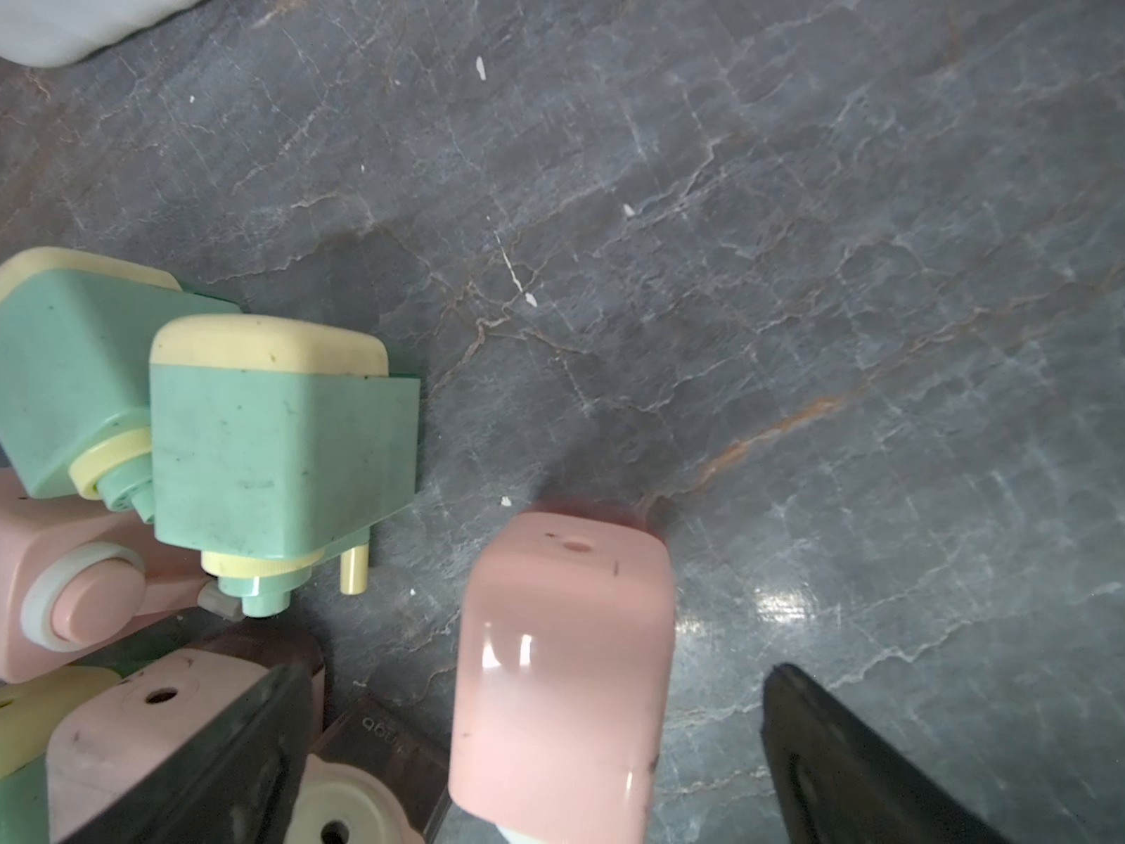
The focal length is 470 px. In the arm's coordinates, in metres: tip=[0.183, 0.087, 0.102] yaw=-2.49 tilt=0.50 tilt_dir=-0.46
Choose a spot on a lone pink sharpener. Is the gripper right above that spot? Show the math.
Lone pink sharpener: at (563, 657)
Going straight down, the gripper lands at: (554, 649)
Offset right in the picture ~ 0.002 m
Offset up in the picture ~ -0.002 m
Picture right, in the arm's axes = (cos(yaw), sin(yaw)) = (cos(-2.49), sin(-2.49)) = (-0.795, -0.606)
Picture up, in the arm's axes = (-sin(yaw), cos(yaw)) = (0.606, -0.795)
Move = offset right * picture right + offset up * picture up = 0.002 * (-0.795, -0.606) + (-0.002) * (0.606, -0.795) = (-0.003, 0.000) m
New position = tip + move = (0.183, 0.087) + (-0.003, 0.000) = (0.180, 0.087) m
Distance to move = sqrt((-0.003)**2 + 0.000**2) = 0.003 m
Lined up (within 0.02 m)? 0.003 < 0.02, so yes
